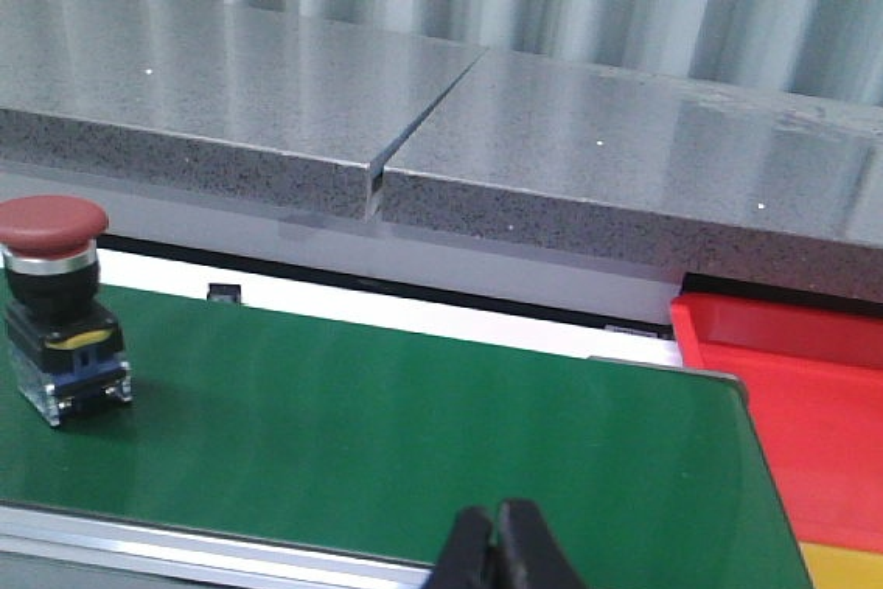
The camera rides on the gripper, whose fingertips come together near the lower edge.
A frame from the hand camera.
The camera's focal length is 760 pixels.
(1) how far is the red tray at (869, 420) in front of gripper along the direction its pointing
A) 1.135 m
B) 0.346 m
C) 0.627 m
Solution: B
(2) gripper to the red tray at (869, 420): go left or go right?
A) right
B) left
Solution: A
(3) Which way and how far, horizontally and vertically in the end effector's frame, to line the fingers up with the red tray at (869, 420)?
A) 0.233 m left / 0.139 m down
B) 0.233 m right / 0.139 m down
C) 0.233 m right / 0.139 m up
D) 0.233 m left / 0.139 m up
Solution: B
